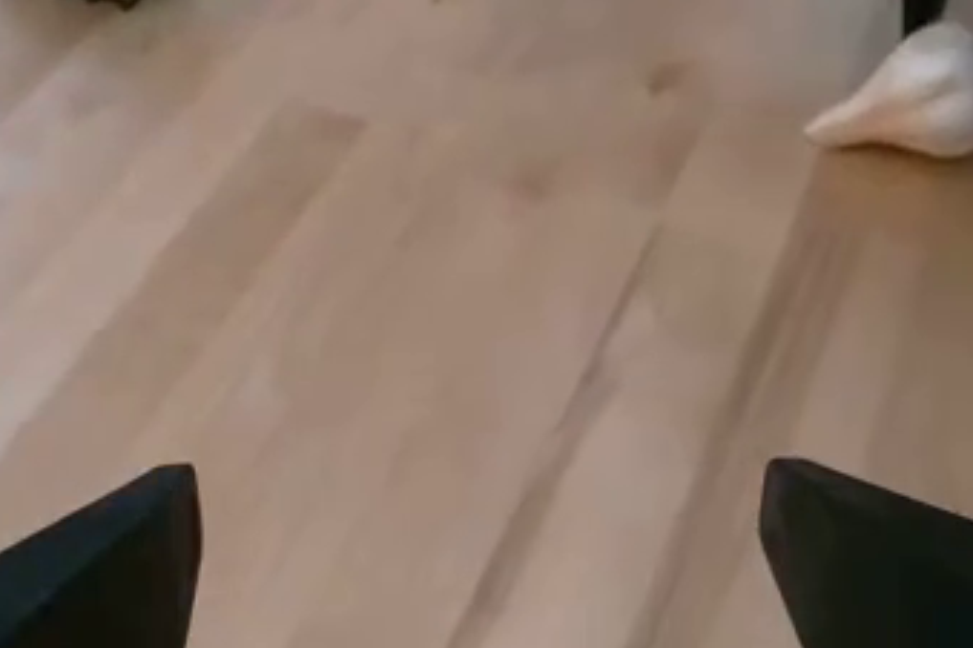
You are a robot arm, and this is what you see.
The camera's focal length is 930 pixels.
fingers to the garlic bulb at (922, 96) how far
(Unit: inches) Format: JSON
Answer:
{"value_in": 12.4}
